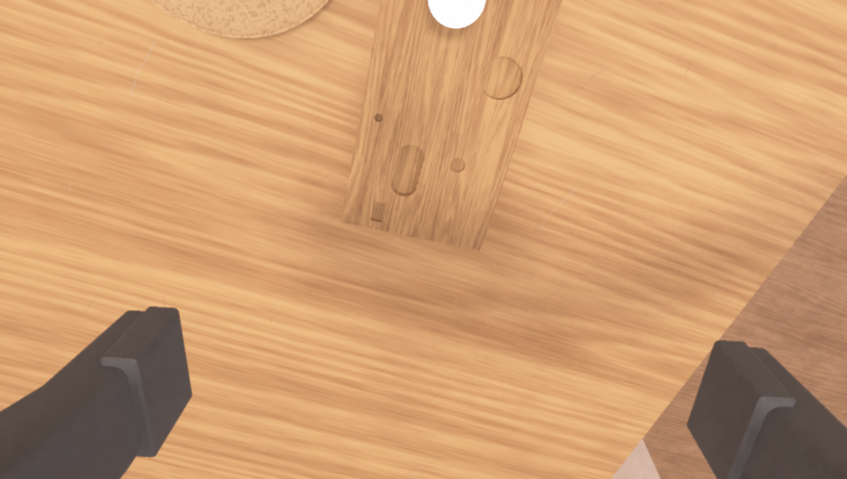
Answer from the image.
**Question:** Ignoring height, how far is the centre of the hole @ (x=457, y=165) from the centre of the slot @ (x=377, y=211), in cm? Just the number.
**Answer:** 8

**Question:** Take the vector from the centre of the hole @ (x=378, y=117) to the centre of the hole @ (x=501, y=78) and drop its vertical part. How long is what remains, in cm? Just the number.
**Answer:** 9

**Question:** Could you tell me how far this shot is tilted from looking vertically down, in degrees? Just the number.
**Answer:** 28

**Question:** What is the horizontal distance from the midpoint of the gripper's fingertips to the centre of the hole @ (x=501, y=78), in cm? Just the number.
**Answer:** 5

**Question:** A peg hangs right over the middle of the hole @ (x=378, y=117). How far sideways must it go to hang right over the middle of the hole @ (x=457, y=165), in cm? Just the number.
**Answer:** 7

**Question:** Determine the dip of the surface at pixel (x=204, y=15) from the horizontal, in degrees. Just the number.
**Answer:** 23

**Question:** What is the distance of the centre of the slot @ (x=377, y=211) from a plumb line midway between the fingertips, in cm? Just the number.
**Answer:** 12

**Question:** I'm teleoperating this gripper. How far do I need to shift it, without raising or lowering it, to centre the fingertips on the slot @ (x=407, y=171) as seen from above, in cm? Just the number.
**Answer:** 8

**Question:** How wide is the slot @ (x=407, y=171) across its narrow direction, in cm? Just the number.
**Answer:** 2

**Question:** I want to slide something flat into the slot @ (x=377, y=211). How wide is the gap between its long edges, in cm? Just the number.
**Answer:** 1

